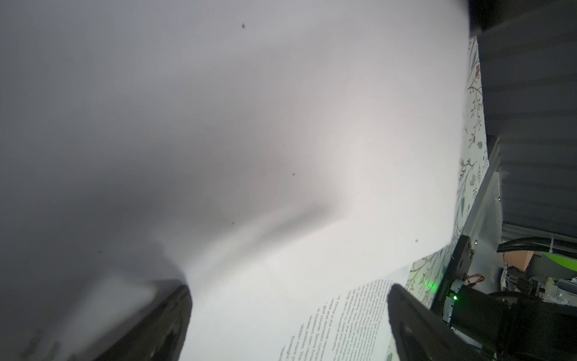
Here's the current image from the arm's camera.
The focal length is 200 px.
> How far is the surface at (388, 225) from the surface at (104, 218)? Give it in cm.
19.8 centimeters
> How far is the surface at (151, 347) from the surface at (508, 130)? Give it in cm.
58.1 centimeters
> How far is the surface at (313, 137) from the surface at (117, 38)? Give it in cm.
9.3 centimeters
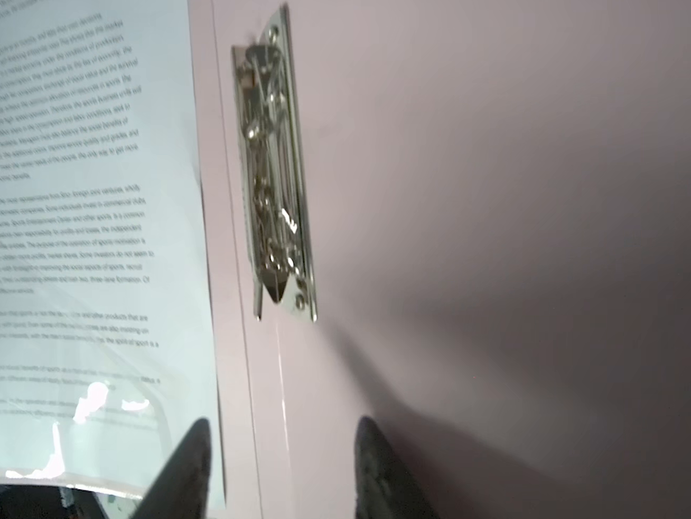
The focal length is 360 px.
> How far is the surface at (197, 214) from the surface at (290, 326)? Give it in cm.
6.6 centimeters
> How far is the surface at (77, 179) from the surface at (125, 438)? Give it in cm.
13.4 centimeters
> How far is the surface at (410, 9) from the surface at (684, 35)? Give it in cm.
5.2 centimeters
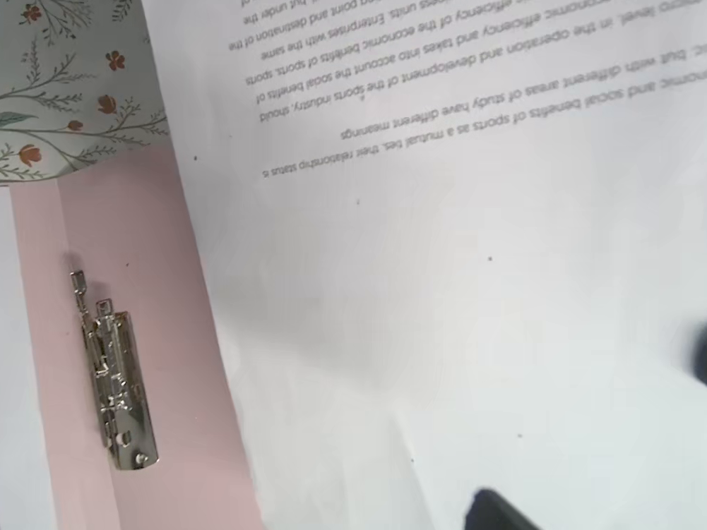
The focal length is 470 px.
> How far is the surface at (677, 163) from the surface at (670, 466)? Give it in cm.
8.6 centimeters
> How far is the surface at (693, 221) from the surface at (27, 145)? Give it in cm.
36.4 centimeters
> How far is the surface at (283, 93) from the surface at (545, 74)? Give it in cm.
8.0 centimeters
